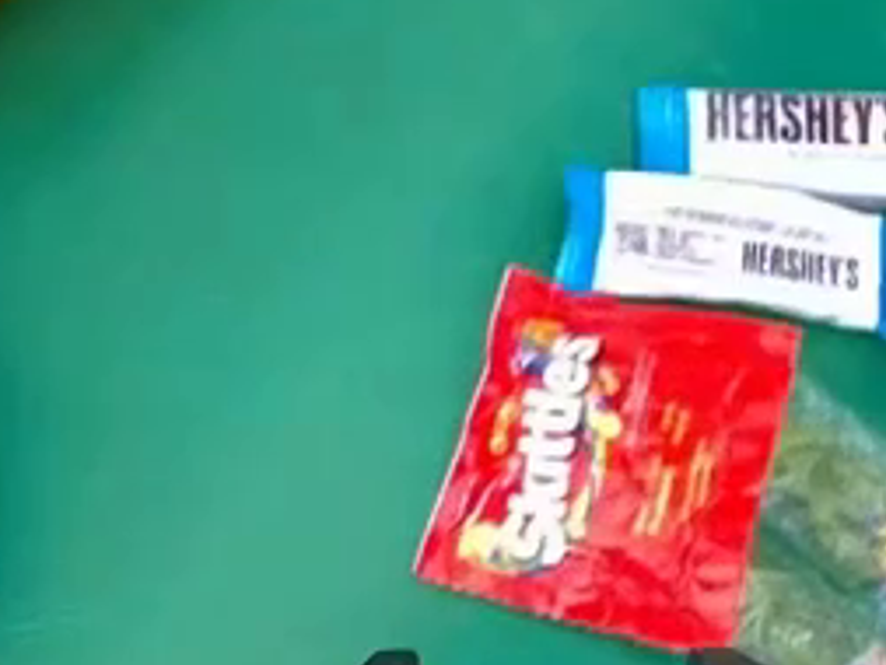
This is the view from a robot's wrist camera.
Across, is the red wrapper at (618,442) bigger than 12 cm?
No.

